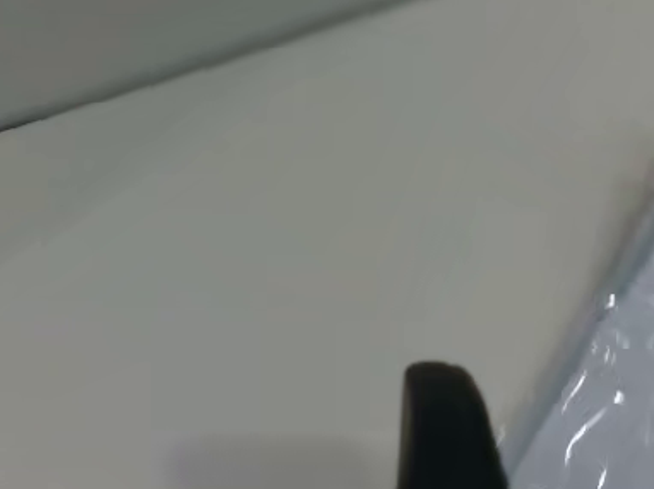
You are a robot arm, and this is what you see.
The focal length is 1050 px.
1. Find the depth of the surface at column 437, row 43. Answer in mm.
705 mm
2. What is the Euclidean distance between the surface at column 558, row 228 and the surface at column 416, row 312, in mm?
105 mm
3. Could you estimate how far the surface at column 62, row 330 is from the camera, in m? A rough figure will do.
0.66 m
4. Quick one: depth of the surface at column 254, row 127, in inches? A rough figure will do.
27 in
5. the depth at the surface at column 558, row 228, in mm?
673 mm
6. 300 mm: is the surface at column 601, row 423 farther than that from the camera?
yes
